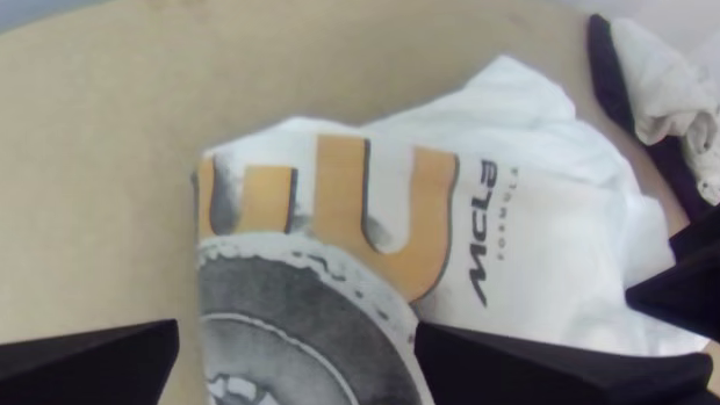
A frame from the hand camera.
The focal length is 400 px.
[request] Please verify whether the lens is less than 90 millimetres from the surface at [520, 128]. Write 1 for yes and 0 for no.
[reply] 0
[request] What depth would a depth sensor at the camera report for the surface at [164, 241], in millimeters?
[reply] approx. 166 millimetres
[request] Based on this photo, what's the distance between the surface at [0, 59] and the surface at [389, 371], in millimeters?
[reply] approx. 272 millimetres
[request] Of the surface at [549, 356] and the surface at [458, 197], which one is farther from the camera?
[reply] the surface at [458, 197]
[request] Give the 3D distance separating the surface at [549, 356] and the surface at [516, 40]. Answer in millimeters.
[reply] approx. 317 millimetres
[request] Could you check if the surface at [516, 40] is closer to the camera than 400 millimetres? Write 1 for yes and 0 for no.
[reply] 1
